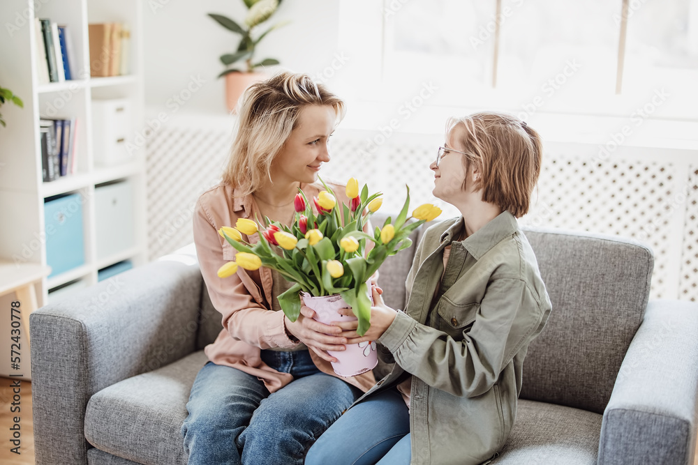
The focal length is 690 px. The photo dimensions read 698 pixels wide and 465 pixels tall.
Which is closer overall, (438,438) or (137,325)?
(438,438)

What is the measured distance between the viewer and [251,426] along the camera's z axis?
1619mm

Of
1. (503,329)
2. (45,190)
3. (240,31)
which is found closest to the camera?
(503,329)

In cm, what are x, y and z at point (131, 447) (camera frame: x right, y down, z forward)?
(-56, 56, 177)

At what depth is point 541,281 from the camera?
1.48m

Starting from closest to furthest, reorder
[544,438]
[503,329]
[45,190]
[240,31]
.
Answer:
1. [503,329]
2. [544,438]
3. [45,190]
4. [240,31]

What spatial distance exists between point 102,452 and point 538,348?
123 centimetres

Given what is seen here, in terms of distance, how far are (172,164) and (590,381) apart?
2.57 meters

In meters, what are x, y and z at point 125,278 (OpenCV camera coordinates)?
(-0.68, 0.14, 2.08)

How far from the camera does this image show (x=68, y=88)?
9.60ft

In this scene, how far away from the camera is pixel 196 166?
369 centimetres

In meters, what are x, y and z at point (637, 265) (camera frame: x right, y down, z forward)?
(0.79, 0.09, 1.88)

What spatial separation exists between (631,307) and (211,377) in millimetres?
1146

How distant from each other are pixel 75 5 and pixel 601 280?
2.41 metres

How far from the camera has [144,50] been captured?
3828 mm

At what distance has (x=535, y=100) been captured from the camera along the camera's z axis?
3566 mm

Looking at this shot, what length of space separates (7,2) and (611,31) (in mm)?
2793

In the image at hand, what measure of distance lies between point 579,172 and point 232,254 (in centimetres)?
199

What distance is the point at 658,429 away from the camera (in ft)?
4.47

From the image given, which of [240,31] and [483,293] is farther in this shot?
[240,31]

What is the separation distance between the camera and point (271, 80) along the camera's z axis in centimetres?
182

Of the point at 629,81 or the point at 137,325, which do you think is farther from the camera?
the point at 629,81

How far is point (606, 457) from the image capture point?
141cm
